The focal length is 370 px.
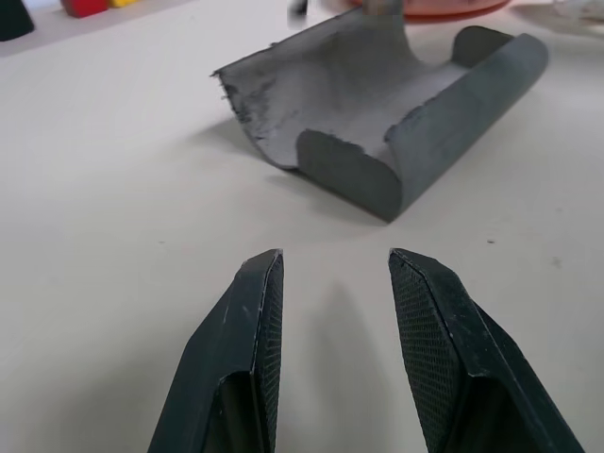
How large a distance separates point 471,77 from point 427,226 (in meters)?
0.07

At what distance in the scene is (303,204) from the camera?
0.17 metres

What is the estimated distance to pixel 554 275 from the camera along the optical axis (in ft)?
0.42

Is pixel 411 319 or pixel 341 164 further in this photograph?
pixel 341 164

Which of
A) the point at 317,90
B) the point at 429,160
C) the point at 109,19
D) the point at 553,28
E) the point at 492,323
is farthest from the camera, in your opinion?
the point at 109,19

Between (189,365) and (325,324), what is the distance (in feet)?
0.21

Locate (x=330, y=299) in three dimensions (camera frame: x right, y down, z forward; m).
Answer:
(0.010, 0.024, 0.129)

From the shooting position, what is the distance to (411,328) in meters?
0.09

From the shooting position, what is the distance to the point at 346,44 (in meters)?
0.21

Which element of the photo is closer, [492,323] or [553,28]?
[492,323]

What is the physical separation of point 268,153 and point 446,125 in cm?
8.7

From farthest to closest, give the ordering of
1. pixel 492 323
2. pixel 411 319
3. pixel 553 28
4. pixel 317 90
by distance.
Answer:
pixel 553 28, pixel 317 90, pixel 411 319, pixel 492 323

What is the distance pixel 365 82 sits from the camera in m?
0.22

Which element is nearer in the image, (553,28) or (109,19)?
(553,28)

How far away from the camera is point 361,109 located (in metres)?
0.22

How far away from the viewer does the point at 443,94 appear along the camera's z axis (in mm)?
155

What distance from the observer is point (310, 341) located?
11.8 centimetres

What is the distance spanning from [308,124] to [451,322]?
16.5 cm

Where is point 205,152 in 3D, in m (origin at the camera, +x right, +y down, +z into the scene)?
(-0.053, -0.042, 0.203)

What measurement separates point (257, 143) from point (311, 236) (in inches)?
2.72

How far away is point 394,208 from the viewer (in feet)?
0.49

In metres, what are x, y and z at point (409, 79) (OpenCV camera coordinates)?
(0.069, -0.096, 0.239)

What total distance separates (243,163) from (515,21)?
0.880 ft
